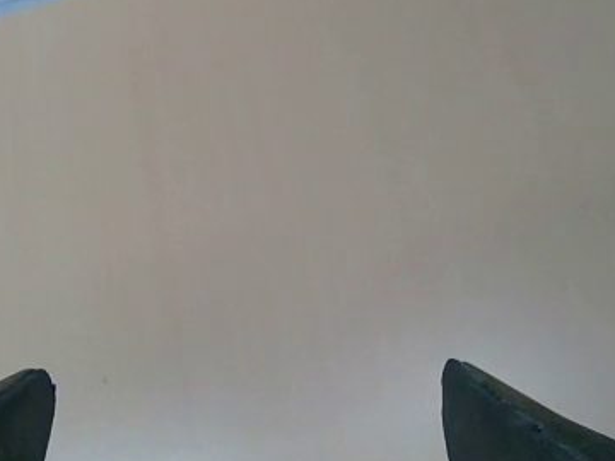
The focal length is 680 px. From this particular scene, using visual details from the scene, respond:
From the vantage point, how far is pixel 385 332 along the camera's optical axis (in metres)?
0.483

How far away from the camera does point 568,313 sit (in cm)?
47.4

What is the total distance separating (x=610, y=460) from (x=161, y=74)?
560mm

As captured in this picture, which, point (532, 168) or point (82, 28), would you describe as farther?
point (82, 28)

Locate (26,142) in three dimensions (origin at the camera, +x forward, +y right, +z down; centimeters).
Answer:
(58.6, -24.6, -7.7)

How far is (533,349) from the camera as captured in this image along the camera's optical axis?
467 millimetres

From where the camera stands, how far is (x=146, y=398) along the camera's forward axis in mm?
480

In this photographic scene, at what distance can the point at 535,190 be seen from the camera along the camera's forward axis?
0.514m

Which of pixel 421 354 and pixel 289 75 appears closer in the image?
pixel 421 354

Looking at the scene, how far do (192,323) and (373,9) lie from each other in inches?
12.20

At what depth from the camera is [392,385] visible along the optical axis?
18.37 inches

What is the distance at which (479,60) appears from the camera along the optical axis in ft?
1.852

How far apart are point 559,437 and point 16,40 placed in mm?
654

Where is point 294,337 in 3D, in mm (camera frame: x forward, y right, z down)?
(488, -9, 78)

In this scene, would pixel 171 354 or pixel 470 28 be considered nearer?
pixel 171 354

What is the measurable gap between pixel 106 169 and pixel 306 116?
0.172 metres

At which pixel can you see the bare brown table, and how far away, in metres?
(231,222), 0.531 metres

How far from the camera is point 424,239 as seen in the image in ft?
1.665
